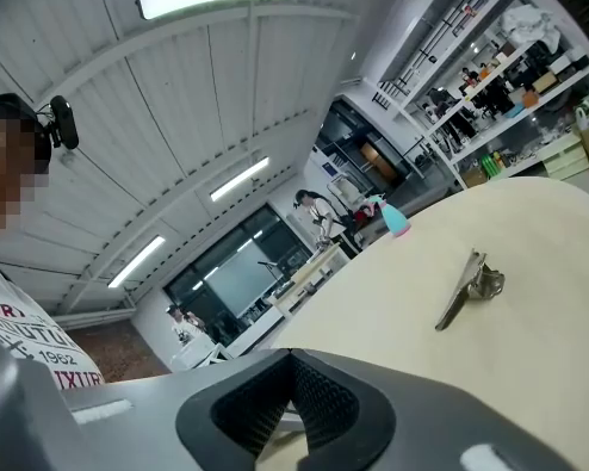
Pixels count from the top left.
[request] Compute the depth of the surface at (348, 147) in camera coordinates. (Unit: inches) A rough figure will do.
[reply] 210 in.
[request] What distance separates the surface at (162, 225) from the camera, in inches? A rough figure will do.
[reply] 106 in.
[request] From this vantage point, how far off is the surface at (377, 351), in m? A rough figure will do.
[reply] 0.26 m.
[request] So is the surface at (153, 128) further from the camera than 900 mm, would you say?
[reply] Yes.
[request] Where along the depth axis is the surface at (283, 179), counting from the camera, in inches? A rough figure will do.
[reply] 179 in.
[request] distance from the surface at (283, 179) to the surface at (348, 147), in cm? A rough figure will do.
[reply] 253 cm.
